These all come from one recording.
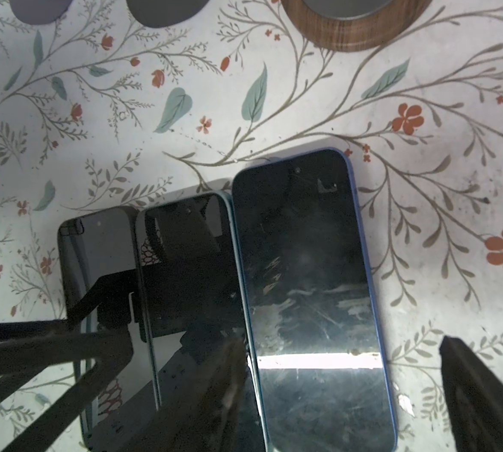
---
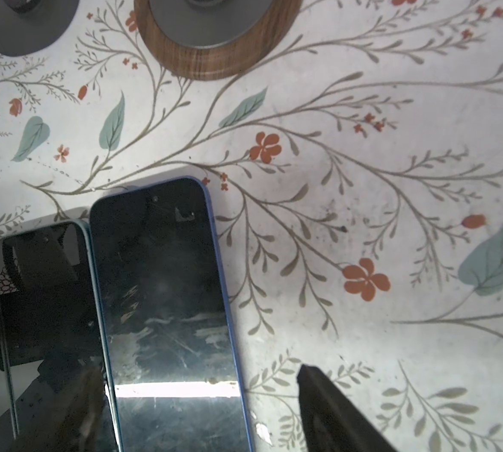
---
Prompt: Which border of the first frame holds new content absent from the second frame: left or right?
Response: Left.

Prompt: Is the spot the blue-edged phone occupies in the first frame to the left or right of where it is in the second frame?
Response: Right.

